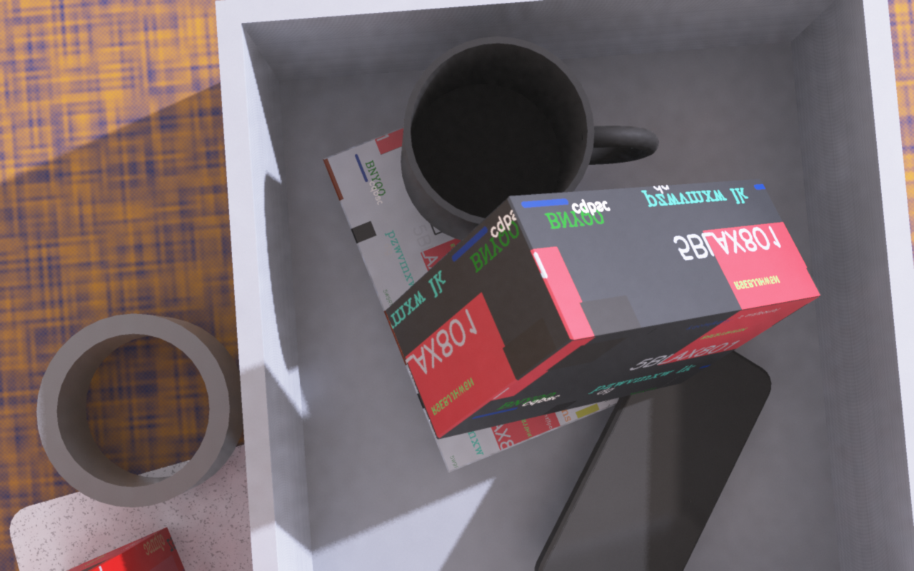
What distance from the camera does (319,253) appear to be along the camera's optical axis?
666 mm

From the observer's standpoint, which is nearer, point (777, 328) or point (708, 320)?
point (708, 320)

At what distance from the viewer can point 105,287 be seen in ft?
2.20

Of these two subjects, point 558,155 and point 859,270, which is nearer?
point 859,270

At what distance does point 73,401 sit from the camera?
641mm

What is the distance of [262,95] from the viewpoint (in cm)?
60.3

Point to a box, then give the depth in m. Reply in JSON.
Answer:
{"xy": [595, 299], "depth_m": 0.463}

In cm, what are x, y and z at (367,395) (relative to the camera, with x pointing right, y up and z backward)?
(-4.8, -5.8, -66.1)

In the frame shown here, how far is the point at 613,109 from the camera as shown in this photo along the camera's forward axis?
0.67 meters

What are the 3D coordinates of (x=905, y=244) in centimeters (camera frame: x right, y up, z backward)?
(19.9, 1.8, -54.8)

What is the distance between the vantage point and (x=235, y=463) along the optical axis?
0.66 m

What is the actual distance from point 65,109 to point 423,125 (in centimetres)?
20.4

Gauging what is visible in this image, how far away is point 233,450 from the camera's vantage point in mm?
662

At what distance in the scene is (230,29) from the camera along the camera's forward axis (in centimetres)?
55.4

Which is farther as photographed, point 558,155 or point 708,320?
point 558,155

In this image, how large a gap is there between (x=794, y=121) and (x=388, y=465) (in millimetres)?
286

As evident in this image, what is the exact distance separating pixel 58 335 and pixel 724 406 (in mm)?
355

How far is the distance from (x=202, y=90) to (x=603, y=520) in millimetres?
313
